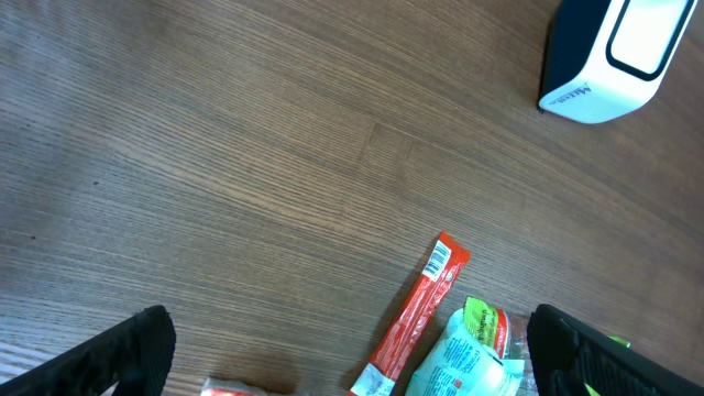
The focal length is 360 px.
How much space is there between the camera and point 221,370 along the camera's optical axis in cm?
24.7

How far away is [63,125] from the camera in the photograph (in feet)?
0.723

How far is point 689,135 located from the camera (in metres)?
0.432

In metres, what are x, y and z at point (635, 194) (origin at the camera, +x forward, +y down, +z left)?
(0.396, -0.005, -0.317)

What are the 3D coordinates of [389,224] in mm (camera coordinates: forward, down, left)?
(293, 21, -31)

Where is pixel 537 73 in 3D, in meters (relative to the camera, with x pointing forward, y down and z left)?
(0.353, -0.125, -0.184)

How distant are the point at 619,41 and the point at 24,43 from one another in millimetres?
427

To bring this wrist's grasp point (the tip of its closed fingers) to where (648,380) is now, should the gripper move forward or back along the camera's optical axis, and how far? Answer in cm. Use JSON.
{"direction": "back", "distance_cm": 3.7}

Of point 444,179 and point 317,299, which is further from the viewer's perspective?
point 444,179

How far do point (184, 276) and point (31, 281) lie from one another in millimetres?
84

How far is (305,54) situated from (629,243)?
15.60 inches

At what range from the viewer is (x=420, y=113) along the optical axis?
306 mm

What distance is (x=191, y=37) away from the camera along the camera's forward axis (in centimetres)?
24.7

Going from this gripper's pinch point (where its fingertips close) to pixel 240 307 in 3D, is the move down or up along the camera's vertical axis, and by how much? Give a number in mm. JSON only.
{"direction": "down", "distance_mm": 43}

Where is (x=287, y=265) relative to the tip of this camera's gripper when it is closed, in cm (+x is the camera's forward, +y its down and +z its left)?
(16.9, 1.6, 4.7)

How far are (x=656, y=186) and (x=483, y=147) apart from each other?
248 mm

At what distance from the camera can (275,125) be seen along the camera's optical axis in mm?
264

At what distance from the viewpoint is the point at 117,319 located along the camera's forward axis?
0.227 m

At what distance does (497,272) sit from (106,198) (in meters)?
0.317

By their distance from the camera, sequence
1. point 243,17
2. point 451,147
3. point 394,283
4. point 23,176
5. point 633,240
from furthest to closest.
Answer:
point 633,240, point 451,147, point 394,283, point 243,17, point 23,176

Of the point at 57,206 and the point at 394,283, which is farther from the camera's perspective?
the point at 394,283

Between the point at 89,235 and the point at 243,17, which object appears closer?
the point at 89,235

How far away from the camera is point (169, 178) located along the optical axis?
0.786ft

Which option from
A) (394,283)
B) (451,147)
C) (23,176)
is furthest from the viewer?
(451,147)

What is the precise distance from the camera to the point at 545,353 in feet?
0.286

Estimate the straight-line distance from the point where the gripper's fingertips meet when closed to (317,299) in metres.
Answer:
0.183

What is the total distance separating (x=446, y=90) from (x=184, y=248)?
247mm
